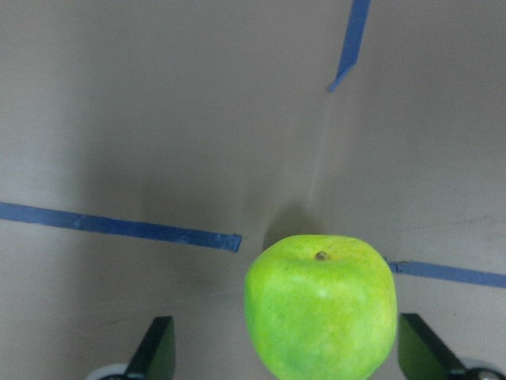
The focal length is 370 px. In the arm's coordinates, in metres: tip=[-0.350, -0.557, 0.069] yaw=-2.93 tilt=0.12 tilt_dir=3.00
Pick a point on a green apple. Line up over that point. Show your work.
Green apple: pixel (320, 304)
Spot straight below the gripper: (283, 322)
Error right in the image ≈ 0.016 m
Error up in the image ≈ 0.008 m
Image right, in the arm's axes = (cos(yaw), sin(yaw)) = (cos(-2.93), sin(-2.93)) = (-0.978, -0.210)
Image up, in the arm's axes = (-sin(yaw), cos(yaw)) = (0.210, -0.978)
Move = error right · image right + error up · image up = 0.016 · (-0.978, -0.210) + 0.008 · (0.210, -0.978) = (-0.014, -0.011) m
New position = tip + move = (-0.350, -0.557) + (-0.014, -0.011) = (-0.364, -0.568) m
Distance to move = √((-0.014)² + (-0.011)²) = 0.018 m
Lined up already (within 0.02 m)? 0.018 < 0.02, so yes
